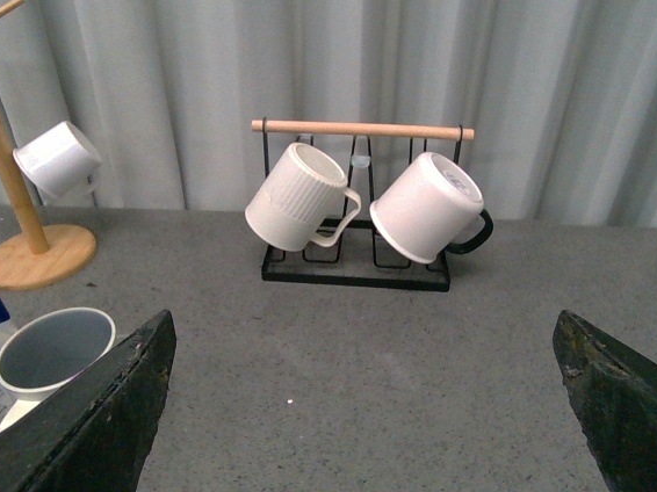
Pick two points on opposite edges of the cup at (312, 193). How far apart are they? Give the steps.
Physical size: about 11.2 cm
Endpoints: (276, 246), (335, 162)
Size in pixels = sqrt((335 - 276)^2 + (246 - 162)^2) = 103 px
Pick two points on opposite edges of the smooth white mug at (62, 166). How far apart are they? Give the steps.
Physical size: about 6.5 cm
Endpoints: (43, 134), (73, 185)
Size in pixels = sqrt((73 - 43)^2 + (185 - 134)^2) = 59 px
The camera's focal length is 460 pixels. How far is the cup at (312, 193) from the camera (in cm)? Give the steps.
Distance = focal length * physical size / size in pixels = 460 * 11.2 / 103 = 50.0 cm
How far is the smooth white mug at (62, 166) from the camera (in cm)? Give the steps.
Distance = focal length * physical size / size in pixels = 460 * 6.5 / 59 = 50.7 cm
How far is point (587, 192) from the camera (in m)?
0.671
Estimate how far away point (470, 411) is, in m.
0.401
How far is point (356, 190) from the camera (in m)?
0.534
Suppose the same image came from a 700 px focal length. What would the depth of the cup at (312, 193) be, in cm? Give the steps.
Distance = focal length * physical size / size in pixels = 700 * 11.2 / 103 = 76.1 cm
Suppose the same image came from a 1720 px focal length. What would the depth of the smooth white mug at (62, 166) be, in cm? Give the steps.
Distance = focal length * physical size / size in pixels = 1720 * 6.5 / 59 = 189.5 cm
